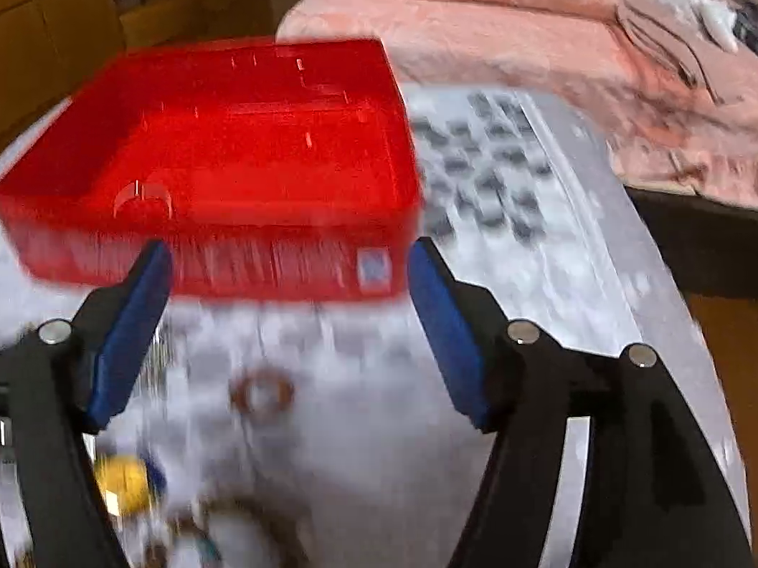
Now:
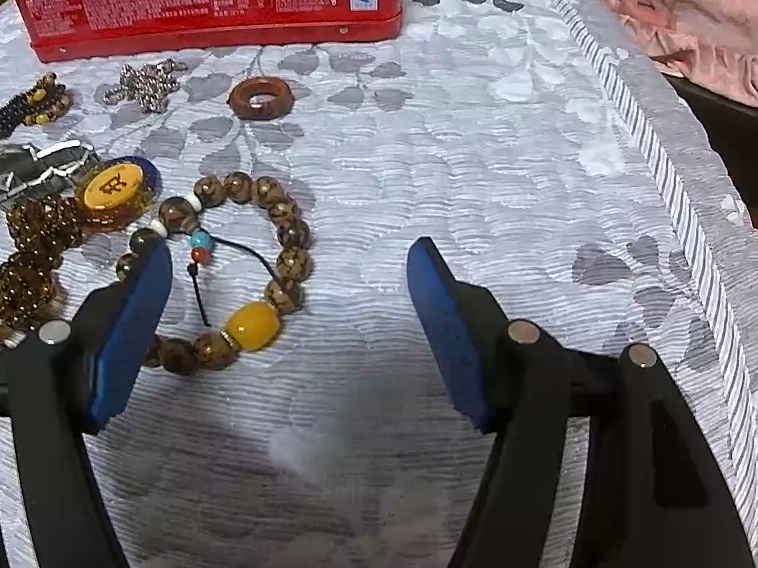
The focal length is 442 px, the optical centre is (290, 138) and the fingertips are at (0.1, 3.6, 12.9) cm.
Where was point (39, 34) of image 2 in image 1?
[27, 258]
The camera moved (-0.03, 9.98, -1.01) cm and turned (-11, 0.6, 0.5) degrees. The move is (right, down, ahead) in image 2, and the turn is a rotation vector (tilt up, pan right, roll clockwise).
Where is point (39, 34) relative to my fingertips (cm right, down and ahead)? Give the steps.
In image 1: (27, 258)
Lens distortion: too large to triangulate
Depth ~ 25.0 cm
Right of the camera ~ -16.4 cm
Down from the camera ~ -6.9 cm
From the fingertips = (right, down, depth) - fingertips = (-16.4, -6.9, 25.0) - (0.1, 3.6, 12.9) = (-16.5, -10.5, 12.1) cm
Between the fingers? no
